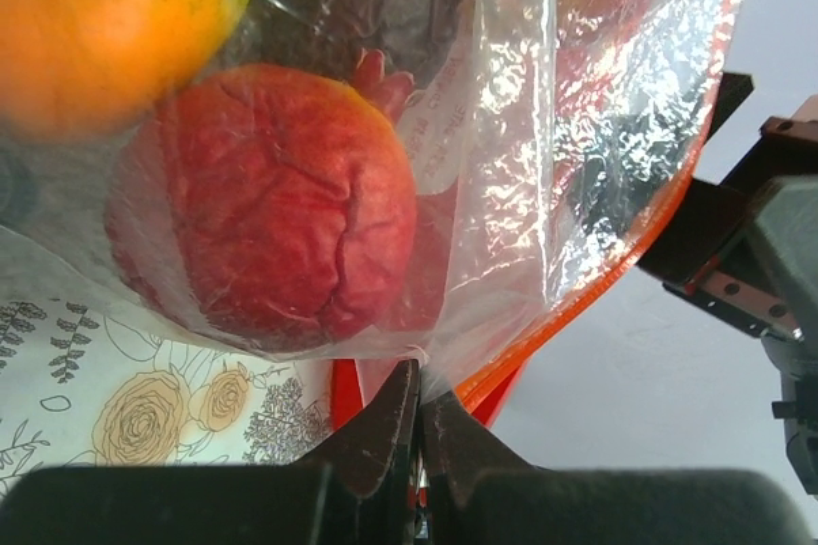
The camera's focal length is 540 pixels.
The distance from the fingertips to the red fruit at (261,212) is 71 millimeters.
